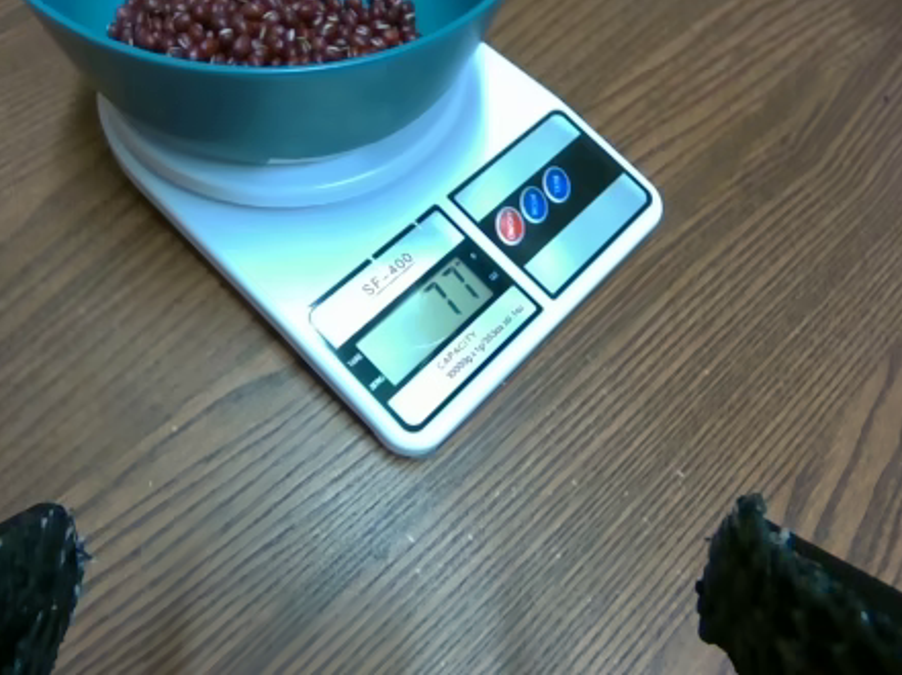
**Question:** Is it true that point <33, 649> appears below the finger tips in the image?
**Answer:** yes

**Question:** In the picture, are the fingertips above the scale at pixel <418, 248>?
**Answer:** no

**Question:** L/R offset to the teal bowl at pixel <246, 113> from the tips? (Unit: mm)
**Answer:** 43 millimeters to the left

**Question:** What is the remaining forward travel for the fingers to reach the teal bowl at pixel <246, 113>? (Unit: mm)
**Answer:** about 117 millimeters

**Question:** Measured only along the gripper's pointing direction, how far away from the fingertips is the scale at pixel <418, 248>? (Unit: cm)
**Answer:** about 15.5 centimeters

